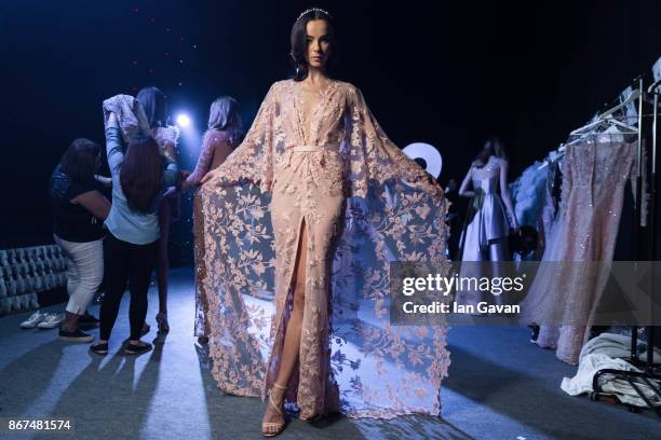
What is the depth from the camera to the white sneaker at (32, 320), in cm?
360.5
